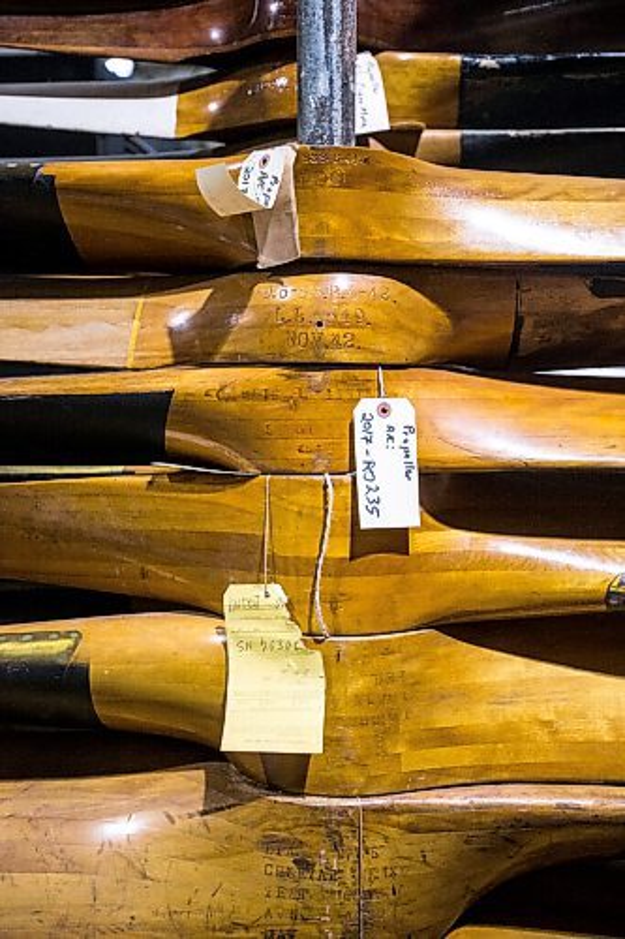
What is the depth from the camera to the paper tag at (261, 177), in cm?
103.3
